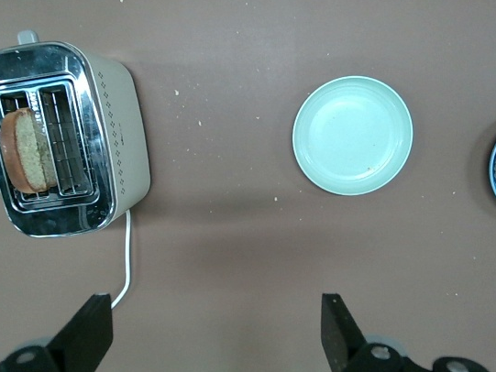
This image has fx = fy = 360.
Any idea how wide the mint-green plate located at column 351, row 136 is (centimeters)? Return JSON.

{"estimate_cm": 20.0}

If you measured straight from the toaster located at column 119, row 149 to the mint-green plate located at column 351, row 136 with a ruler, what would you get (centimeters)? Return JSON.

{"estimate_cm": 37.4}

